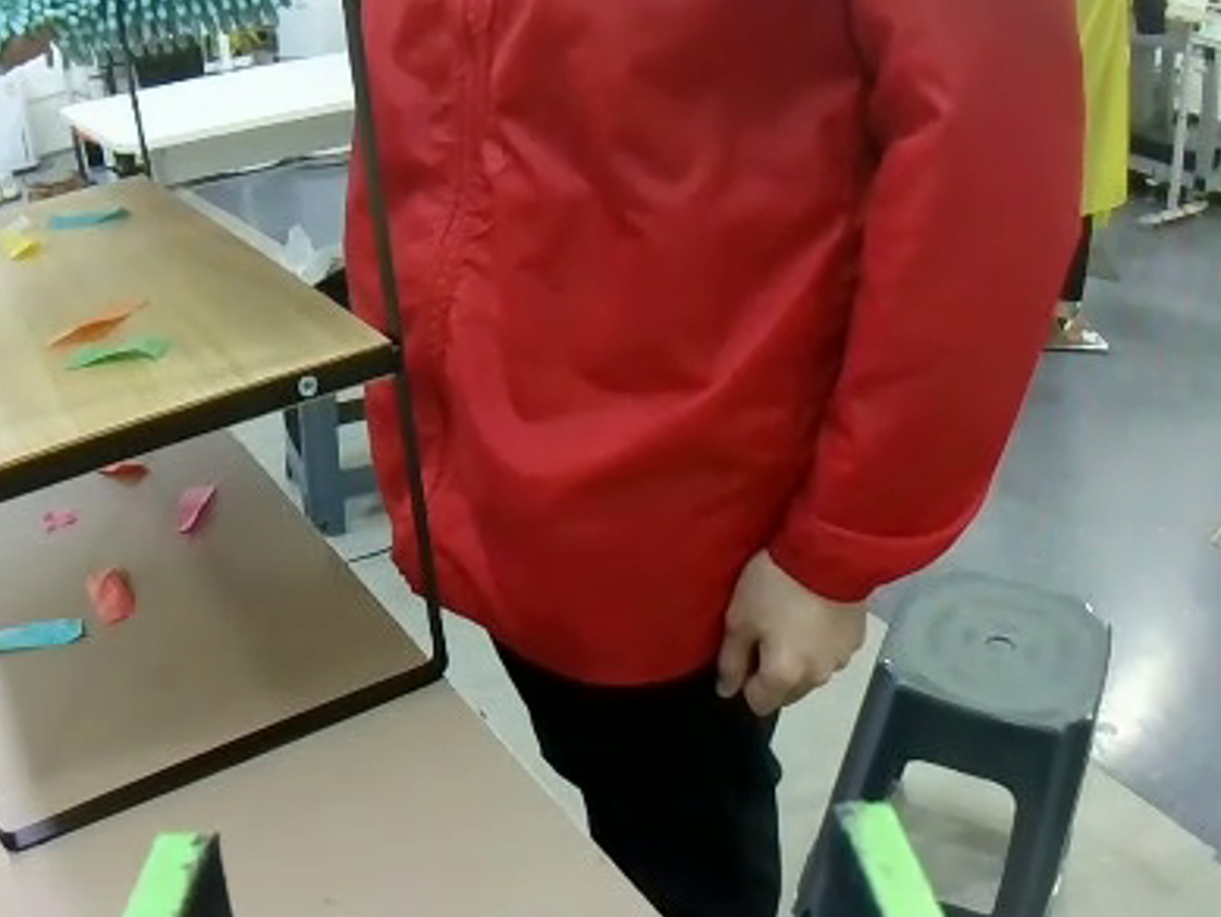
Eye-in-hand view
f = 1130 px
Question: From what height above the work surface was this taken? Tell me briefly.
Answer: The camera is at 323 millimetres.

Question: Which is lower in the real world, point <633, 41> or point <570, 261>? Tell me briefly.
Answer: Point <570, 261> is lower.

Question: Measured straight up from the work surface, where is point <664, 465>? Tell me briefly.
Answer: Its height is 43 millimetres.

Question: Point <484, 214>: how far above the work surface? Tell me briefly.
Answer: It's 157 millimetres up.

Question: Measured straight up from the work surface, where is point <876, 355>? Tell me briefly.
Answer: Its height is 118 millimetres.

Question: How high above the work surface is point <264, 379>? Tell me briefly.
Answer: Its height is 164 millimetres.

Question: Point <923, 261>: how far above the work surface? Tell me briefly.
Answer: It's 165 millimetres up.

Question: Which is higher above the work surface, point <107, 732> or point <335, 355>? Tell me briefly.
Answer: Point <335, 355> is higher.

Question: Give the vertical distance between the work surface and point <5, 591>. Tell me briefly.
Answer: Its height is 0 millimetres.

